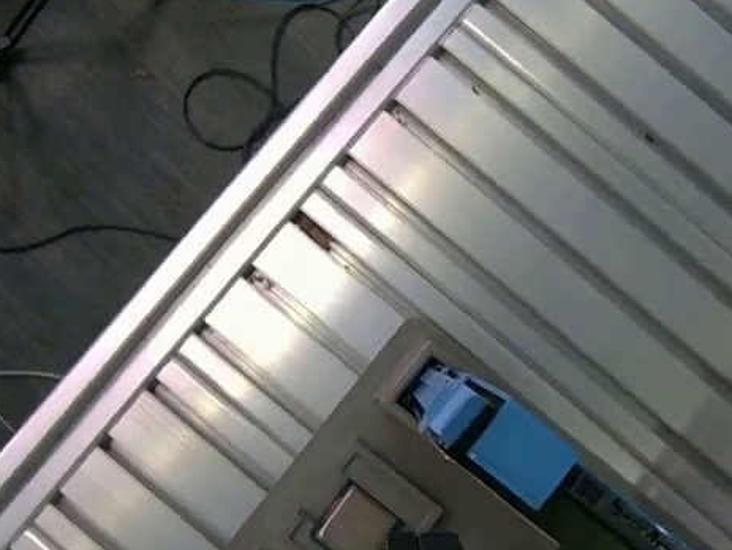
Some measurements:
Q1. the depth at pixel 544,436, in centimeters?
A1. 17.7

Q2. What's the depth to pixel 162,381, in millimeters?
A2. 339

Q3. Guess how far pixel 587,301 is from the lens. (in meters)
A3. 0.340

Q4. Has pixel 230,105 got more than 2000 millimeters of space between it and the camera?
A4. Nope.

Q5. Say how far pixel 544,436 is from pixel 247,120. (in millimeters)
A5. 1132

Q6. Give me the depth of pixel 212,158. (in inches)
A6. 47.8

